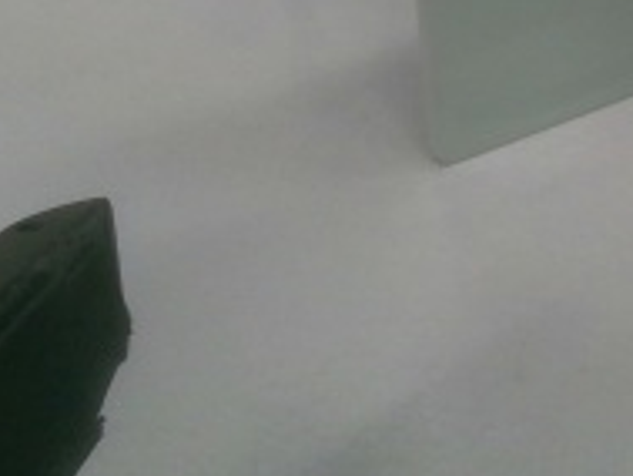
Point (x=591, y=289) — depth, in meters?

Depth: 0.184 m.

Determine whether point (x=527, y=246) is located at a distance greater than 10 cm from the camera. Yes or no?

Yes.

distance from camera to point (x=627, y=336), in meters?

It's roughly 0.176 m from the lens.

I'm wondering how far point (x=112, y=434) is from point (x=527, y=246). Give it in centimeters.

Looks like 11.2 cm.

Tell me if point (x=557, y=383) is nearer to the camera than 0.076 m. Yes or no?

No.

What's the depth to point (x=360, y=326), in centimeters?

I'd say 17.7 cm.

